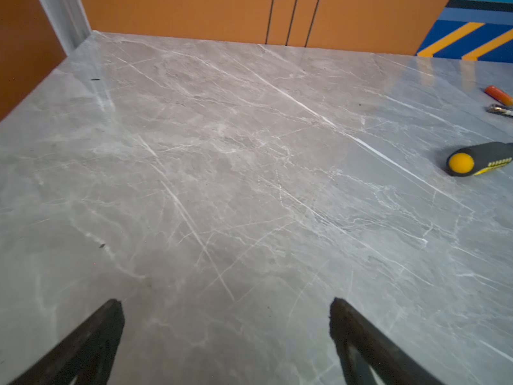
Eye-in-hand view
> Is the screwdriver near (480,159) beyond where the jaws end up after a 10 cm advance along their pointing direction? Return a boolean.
true
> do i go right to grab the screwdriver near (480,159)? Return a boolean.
true
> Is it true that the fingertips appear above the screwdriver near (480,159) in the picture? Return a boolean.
false
